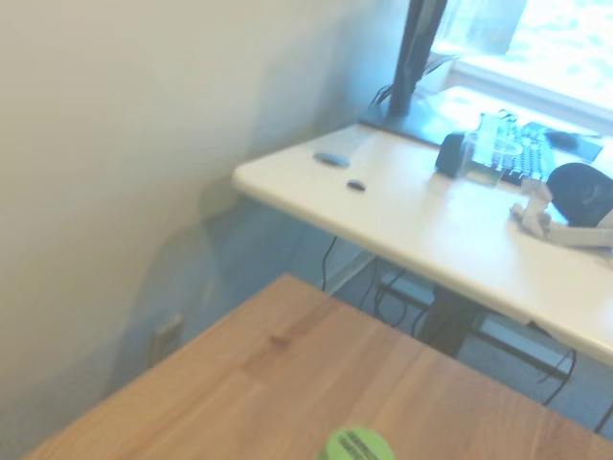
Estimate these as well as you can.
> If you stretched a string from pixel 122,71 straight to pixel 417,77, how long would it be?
19.2 in
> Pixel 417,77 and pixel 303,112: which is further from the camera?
pixel 303,112
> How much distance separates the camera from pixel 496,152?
44.0 in
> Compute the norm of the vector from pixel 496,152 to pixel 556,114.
44.4 in
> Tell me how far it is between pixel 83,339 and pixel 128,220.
7.8 in
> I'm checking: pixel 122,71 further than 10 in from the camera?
yes
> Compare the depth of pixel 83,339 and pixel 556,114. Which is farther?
pixel 556,114
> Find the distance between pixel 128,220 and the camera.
34.5 in
